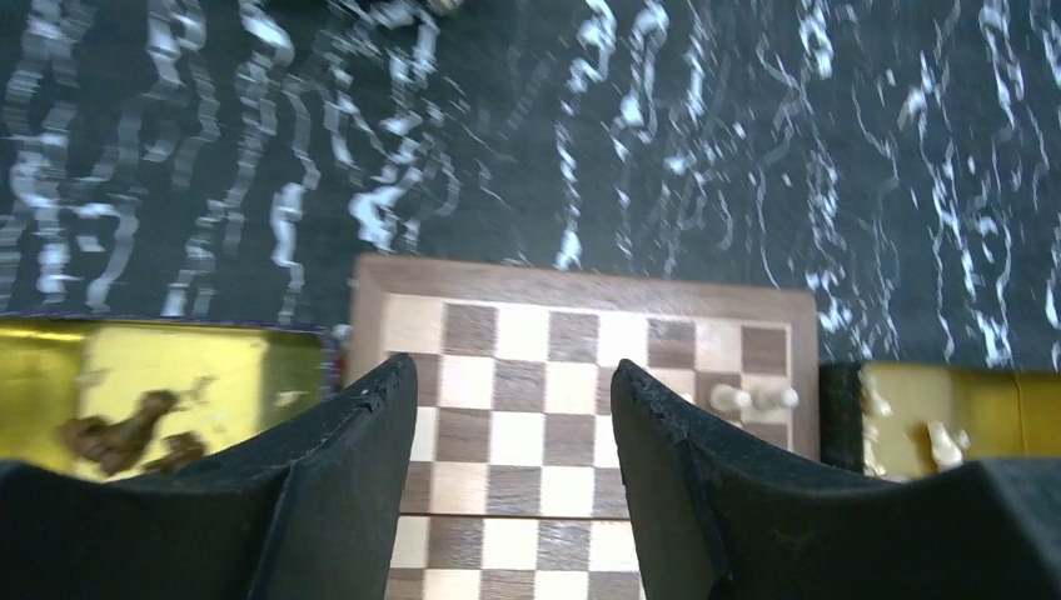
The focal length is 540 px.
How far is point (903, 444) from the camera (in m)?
0.36
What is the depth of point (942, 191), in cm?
39.9
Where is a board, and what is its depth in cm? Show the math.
Position in the image: (517, 336)
Endpoints: (572, 522), (594, 276)
Size in pixels = √((594 - 572)² + (522 - 276)²) = 247 px
Actual size ≈ 14.4 cm
Depth = focal length · actual size / size in pixels = 540 · 14.4 / 247 = 31.5 cm
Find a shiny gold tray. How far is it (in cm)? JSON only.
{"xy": [248, 375], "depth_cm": 31.2}
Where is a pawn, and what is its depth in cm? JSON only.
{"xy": [731, 399], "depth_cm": 32.4}
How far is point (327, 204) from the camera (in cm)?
33.6
